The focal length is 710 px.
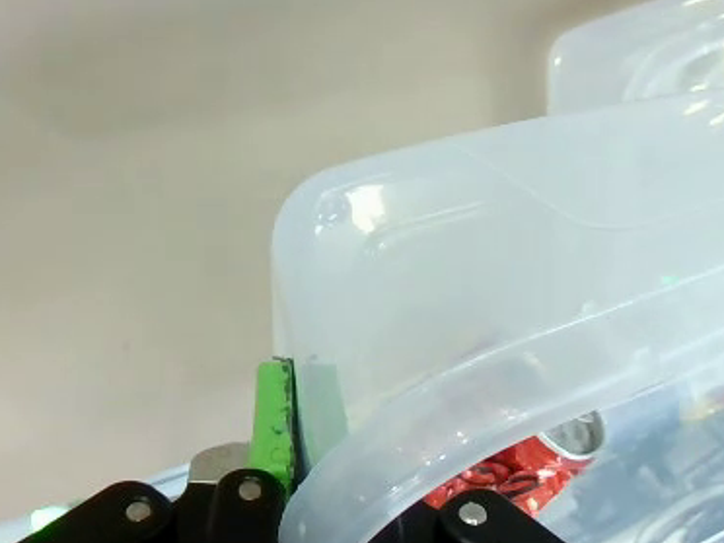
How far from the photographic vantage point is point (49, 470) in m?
0.417

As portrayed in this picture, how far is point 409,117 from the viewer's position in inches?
14.69

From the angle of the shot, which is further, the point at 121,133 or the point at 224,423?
the point at 224,423

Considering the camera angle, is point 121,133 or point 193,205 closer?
point 121,133

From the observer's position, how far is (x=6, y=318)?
34.6cm

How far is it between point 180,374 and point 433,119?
0.210 m

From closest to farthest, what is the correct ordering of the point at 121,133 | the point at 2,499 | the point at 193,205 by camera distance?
the point at 121,133 → the point at 193,205 → the point at 2,499

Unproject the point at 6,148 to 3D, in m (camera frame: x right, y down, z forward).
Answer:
(-0.166, -0.057, 0.299)

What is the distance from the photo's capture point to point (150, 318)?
381mm

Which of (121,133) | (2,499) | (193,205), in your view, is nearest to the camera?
(121,133)

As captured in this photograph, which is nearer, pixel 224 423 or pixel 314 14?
pixel 314 14

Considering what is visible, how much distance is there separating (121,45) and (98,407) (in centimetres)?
22.2

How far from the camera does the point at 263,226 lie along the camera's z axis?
0.376 meters

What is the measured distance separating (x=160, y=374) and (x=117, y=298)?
0.063 m

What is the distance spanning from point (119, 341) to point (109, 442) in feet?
0.276

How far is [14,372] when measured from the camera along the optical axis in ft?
1.202

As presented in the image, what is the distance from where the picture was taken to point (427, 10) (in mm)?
342

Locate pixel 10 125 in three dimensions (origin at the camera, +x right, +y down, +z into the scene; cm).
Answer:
(-16.2, -6.8, 29.4)

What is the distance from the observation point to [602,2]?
37.9cm

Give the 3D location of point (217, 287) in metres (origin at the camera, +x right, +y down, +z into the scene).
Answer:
(-0.080, 0.009, 0.386)

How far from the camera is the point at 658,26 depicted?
40.3 cm

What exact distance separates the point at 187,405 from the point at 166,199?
14.7cm

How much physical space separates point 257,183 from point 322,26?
8.8 centimetres
